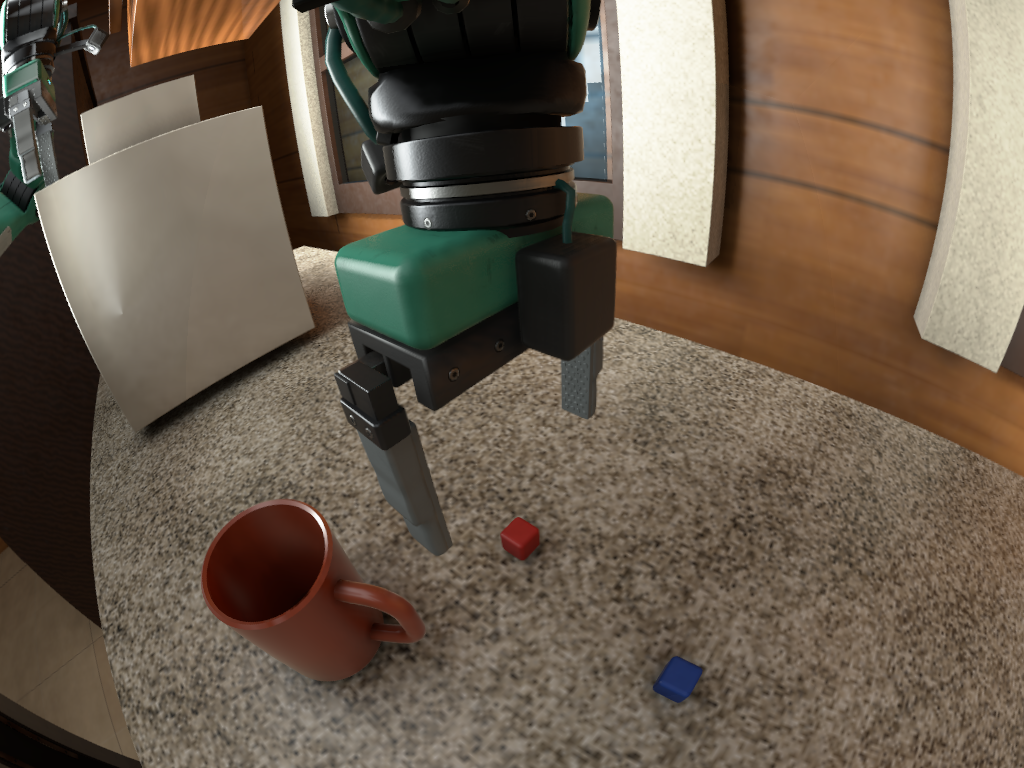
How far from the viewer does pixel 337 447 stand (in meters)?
0.366

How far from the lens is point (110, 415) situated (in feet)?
1.450

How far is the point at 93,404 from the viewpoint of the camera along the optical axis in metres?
0.800

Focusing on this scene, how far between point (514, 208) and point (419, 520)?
0.389 ft

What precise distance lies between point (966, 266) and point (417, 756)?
83.2cm

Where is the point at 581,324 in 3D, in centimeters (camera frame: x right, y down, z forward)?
(2.2, -1.9, 13.0)

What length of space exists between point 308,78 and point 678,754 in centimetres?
187.8

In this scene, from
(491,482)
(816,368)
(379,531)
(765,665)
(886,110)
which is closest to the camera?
(765,665)

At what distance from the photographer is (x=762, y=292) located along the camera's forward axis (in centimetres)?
69.3

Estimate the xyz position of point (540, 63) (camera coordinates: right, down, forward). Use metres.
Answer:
(0.009, -0.096, 0.098)

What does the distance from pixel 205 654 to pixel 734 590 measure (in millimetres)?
365

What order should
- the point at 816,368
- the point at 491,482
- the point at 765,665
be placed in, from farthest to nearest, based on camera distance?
the point at 816,368 > the point at 491,482 > the point at 765,665

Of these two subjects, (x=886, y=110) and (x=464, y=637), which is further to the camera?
(x=886, y=110)

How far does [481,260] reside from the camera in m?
0.117

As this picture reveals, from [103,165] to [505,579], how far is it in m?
0.566

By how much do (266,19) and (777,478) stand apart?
2.561 metres

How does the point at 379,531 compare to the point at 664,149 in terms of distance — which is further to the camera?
the point at 664,149

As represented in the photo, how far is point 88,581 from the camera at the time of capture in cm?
81.3

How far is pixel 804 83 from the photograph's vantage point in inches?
17.19

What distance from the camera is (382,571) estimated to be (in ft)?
0.845

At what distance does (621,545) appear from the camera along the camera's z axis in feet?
0.864

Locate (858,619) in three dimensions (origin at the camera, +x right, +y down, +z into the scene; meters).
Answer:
(0.232, 0.158, 0.176)
